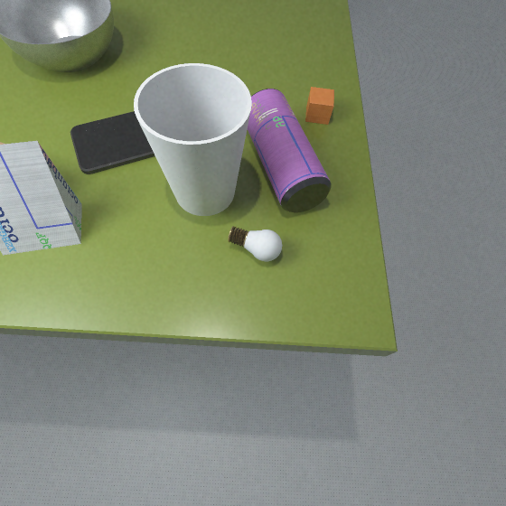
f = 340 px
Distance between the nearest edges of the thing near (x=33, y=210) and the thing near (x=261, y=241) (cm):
14.3
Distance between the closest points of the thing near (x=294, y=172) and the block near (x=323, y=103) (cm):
2.8
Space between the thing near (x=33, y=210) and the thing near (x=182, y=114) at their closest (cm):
8.5
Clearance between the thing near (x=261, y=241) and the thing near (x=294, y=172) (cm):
3.0
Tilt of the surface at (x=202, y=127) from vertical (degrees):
7
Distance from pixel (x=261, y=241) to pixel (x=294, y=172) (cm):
7.3
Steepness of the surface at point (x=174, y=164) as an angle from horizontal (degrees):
83
